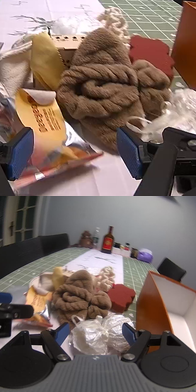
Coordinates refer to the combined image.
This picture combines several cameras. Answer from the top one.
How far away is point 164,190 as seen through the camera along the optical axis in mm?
71

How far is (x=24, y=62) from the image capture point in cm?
29.8

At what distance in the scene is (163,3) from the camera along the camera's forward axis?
76.1 cm

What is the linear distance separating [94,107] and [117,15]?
189 mm

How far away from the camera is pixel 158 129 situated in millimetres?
244

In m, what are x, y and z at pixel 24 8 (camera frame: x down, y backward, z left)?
(-0.229, -0.582, 0.189)

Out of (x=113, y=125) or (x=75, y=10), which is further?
(x=75, y=10)

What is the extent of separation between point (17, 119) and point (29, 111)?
0.045ft

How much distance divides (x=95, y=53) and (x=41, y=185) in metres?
0.156

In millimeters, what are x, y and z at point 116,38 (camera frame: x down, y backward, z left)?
(-70, -286, -22)

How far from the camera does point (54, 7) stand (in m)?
0.605

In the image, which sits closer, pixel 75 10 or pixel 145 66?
pixel 145 66

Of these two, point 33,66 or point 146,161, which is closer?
point 146,161

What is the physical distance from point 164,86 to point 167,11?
1.613 ft

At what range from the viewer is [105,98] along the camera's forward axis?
268mm

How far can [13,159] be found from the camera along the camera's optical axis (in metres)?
0.098

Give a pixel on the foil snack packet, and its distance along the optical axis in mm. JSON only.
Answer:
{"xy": [47, 133], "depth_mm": 222}

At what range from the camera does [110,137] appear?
26.3 centimetres
